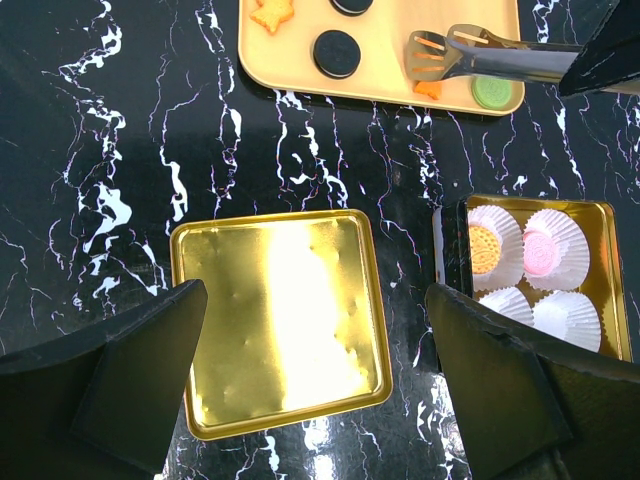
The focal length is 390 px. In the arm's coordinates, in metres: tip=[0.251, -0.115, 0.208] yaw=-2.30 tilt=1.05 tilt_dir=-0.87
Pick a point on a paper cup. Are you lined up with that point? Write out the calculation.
Paper cup: at (565, 315)
Going straight down, the gripper lands at: (263, 302)
Offset right in the picture ≈ 0.297 m
Offset up in the picture ≈ -0.010 m
Picture right, in the arm's axes = (cos(yaw), sin(yaw)) = (cos(-2.30), sin(-2.30)) = (-0.666, -0.746)
Picture up, in the arm's axes = (-sin(yaw), cos(yaw)) = (0.746, -0.666)
Move = offset right × picture right + offset up × picture up = 0.297 × (-0.666, -0.746) + (-0.010) × (0.746, -0.666) = (-0.205, -0.215) m
New position = tip + move = (0.251, -0.115) + (-0.205, -0.215) = (0.046, -0.330) m
Length of the move = √((-0.205)² + (-0.215)²) = 0.297 m
Lined up (within 0.02 m)? 0.297 ≥ 0.02, so no
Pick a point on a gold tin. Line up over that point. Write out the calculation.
Gold tin: at (292, 350)
Going straight down, the gripper lands at: (263, 302)
Offset right in the picture ≈ 0.026 m
Offset up in the picture ≈ -0.041 m
Picture right, in the arm's axes = (cos(yaw), sin(yaw)) = (cos(-2.30), sin(-2.30)) = (-0.666, -0.746)
Picture up, in the arm's axes = (-sin(yaw), cos(yaw)) = (0.746, -0.666)
Move = offset right × picture right + offset up × picture up = 0.026 × (-0.666, -0.746) + (-0.041) × (0.746, -0.666) = (-0.048, 0.008) m
New position = tip + move = (0.251, -0.115) + (-0.048, 0.008) = (0.203, -0.107) m
Length of the move = √((-0.048)² + 0.008²) = 0.049 m
Lined up before the move (within 0.02 m)? 0.049 ≥ 0.02, so no
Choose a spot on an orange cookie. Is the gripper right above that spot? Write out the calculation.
Orange cookie: at (485, 245)
Going straight down, the gripper lands at: (263, 302)
Offset right in the picture ≈ 0.213 m
Offset up in the picture ≈ 0.057 m
Picture right, in the arm's axes = (cos(yaw), sin(yaw)) = (cos(-2.30), sin(-2.30)) = (-0.666, -0.746)
Picture up, in the arm's axes = (-sin(yaw), cos(yaw)) = (0.746, -0.666)
Move = offset right × picture right + offset up × picture up = 0.213 × (-0.666, -0.746) + 0.057 × (0.746, -0.666) = (-0.099, -0.197) m
New position = tip + move = (0.251, -0.115) + (-0.099, -0.197) = (0.152, -0.312) m
Length of the move = √((-0.099)² + (-0.197)²) = 0.220 m
Lined up (within 0.02 m)? 0.220 ≥ 0.02, so no
